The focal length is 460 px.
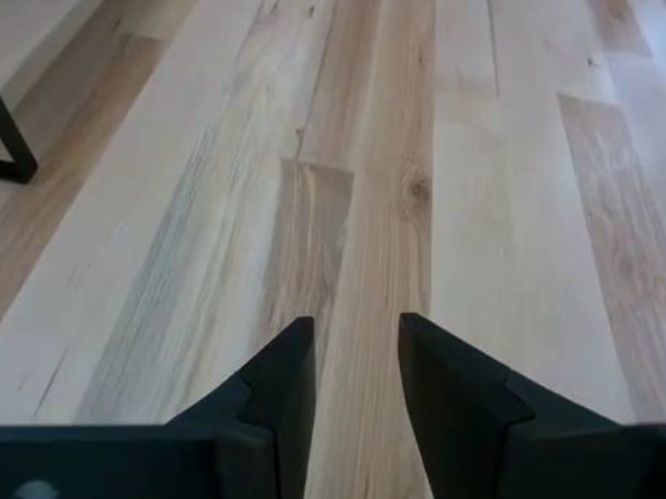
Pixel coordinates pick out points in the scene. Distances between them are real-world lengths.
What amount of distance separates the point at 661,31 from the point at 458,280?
339 mm

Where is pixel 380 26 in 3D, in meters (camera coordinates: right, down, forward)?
(0.034, -0.163, 0.340)

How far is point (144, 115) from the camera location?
252 millimetres

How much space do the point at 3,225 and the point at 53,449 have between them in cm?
21.2

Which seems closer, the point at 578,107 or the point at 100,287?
the point at 100,287

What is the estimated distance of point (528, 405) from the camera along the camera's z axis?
0.210 ft

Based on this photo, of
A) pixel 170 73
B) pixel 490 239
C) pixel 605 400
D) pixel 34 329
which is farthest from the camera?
pixel 170 73

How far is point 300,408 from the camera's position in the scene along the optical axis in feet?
0.246

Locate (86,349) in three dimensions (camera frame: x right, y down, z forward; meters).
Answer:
(-0.098, 0.039, 0.177)

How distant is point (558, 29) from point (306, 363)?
0.399 metres

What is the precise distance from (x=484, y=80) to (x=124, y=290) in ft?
0.876

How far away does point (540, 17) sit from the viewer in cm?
38.2

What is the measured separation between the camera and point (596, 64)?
35.3 centimetres

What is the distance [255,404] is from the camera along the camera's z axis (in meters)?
0.063

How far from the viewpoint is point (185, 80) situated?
27.4 cm

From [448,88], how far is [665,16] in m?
0.258

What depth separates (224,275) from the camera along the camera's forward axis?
0.205m

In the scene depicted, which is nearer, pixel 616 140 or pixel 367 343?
pixel 367 343

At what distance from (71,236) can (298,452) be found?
17.6 centimetres

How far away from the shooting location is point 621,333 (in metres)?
0.221

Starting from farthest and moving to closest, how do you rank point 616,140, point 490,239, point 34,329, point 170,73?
point 616,140 > point 170,73 > point 490,239 > point 34,329

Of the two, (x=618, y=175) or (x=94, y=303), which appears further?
(x=618, y=175)

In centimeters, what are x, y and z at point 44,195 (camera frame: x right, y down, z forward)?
(-13.8, -2.6, 21.3)
